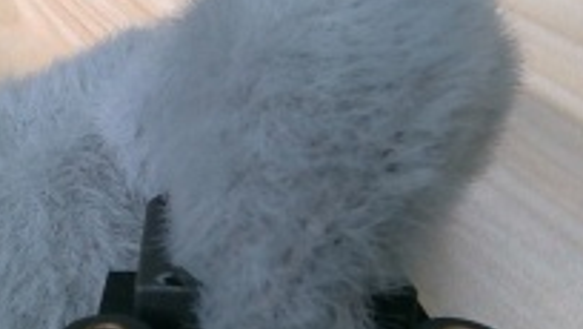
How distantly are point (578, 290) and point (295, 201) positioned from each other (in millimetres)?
98

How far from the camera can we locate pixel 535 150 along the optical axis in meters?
0.169

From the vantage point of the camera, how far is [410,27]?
90 mm

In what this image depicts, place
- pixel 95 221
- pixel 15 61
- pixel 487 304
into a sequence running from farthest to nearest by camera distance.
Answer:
pixel 15 61 → pixel 487 304 → pixel 95 221

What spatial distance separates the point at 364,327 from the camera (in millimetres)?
80

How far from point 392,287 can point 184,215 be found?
3.1cm

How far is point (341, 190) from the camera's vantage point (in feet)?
0.271

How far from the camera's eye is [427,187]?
8.4 centimetres

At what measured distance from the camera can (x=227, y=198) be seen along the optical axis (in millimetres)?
87

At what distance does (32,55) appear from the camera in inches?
8.09

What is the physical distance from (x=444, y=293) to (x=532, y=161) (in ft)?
0.134

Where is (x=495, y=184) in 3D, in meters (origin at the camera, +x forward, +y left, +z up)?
(0.166, -0.050, -0.005)

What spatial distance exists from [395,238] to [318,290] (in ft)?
0.041

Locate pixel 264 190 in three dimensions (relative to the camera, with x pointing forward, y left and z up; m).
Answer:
(0.084, 0.004, -0.004)

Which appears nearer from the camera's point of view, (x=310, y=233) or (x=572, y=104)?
(x=310, y=233)

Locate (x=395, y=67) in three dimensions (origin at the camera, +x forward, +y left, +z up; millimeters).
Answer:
(88, -14, 13)

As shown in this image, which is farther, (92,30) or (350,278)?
(92,30)

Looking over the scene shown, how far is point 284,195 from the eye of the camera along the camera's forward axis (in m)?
0.083

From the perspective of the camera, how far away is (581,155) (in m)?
0.167

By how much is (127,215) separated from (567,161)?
10.9 cm

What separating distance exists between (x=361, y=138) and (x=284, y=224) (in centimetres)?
1.5

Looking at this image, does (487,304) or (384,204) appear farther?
(487,304)

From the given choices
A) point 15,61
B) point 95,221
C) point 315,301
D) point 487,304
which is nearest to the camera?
point 315,301
